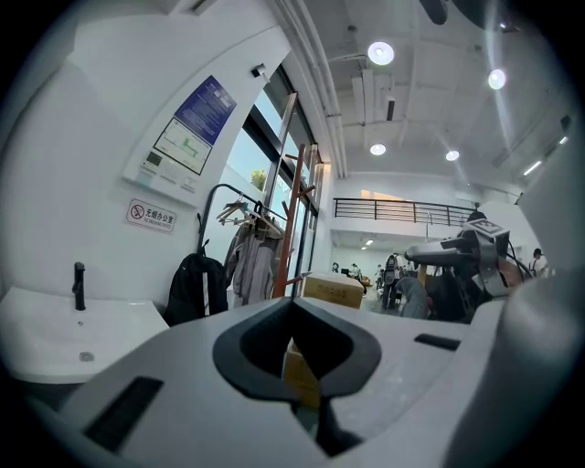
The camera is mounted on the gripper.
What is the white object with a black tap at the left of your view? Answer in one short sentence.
It is a sink.
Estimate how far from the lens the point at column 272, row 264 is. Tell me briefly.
About 3.7 ft.
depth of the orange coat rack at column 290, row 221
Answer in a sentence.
The camera is 2.0 ft from the orange coat rack at column 290, row 221.
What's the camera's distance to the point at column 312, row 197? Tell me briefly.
Estimated at 11.3 ft.
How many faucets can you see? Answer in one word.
One
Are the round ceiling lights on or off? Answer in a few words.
They are on.
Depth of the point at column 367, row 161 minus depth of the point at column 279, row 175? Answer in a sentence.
It's 7.8 ft deeper.
